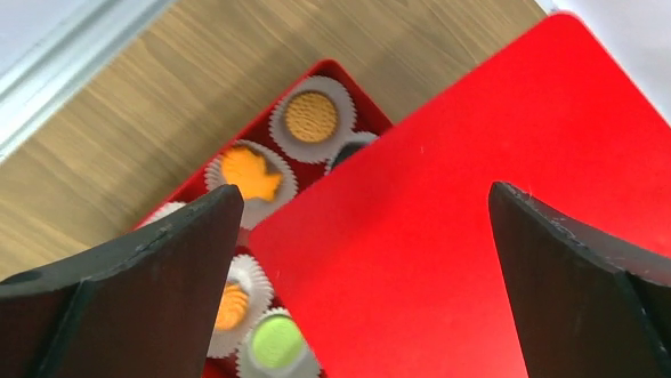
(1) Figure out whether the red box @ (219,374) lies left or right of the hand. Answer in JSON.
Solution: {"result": "left"}
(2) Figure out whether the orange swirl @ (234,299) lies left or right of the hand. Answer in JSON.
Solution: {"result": "left"}
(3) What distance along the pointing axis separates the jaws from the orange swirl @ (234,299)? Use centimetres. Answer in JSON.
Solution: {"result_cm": 5.6}
